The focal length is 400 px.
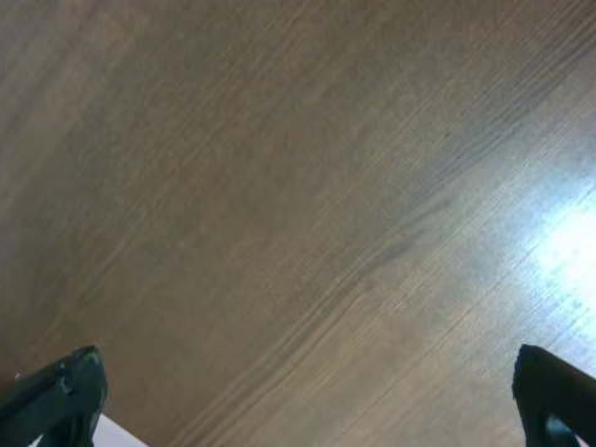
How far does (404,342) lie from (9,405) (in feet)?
1.01

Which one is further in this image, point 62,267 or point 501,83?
point 62,267

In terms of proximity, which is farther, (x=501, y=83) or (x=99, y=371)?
(x=501, y=83)

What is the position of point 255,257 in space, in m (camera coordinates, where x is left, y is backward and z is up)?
(0.036, -0.334, -0.028)

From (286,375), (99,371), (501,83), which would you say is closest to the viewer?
(99,371)

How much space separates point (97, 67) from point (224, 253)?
184mm

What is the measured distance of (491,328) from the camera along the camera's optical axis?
1.081 feet

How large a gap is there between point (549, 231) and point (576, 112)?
0.09 m

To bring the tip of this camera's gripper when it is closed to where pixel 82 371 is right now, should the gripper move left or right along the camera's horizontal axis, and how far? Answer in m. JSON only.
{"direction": "left", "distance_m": 0.047}

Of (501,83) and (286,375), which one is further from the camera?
(286,375)

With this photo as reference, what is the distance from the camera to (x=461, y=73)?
1.019ft

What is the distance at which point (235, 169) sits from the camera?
0.33 m

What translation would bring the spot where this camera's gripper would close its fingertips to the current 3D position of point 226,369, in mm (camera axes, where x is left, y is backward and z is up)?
(61, -251, -91)

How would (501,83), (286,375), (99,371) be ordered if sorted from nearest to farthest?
(99,371) < (501,83) < (286,375)

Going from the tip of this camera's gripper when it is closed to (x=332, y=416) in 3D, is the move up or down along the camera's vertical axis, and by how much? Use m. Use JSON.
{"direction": "down", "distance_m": 0.131}

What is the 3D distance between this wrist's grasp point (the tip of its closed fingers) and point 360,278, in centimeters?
24.2

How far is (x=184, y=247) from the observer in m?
0.34

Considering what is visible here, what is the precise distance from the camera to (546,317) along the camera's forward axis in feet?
1.07

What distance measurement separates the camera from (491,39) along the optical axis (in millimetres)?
307

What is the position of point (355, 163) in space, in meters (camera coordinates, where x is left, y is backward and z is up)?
(-0.046, -0.322, 0.048)

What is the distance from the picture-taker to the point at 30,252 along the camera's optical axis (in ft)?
1.13

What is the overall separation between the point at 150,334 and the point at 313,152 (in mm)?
208

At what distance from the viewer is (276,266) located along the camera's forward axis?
334 mm

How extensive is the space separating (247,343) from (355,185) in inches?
6.31

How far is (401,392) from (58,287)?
0.31 meters

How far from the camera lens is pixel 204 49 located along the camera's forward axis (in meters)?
0.32

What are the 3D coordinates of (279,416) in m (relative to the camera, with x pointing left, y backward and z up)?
(0.016, -0.347, -0.167)
